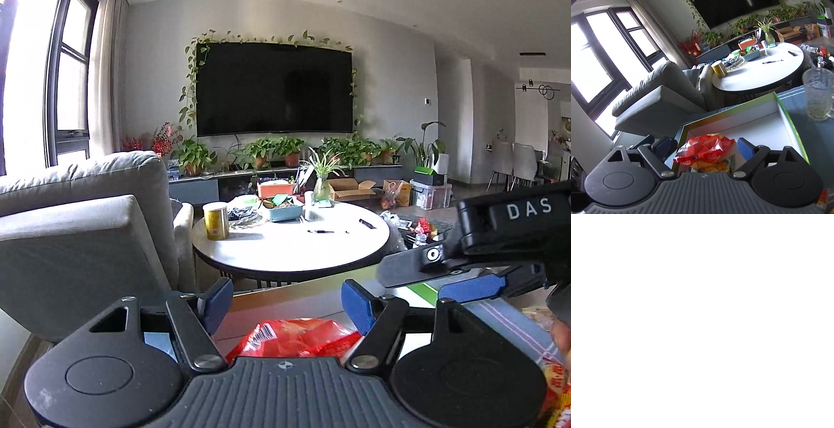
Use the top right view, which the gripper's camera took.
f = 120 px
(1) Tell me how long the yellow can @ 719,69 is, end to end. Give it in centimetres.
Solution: I'd say 12.6 centimetres.
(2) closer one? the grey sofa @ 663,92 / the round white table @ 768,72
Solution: Going with the grey sofa.
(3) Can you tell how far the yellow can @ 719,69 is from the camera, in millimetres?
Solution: The depth is 830 millimetres.
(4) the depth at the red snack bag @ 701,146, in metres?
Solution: Its depth is about 0.241 metres.
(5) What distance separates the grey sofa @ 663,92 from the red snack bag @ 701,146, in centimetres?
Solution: Roughly 31.8 centimetres.
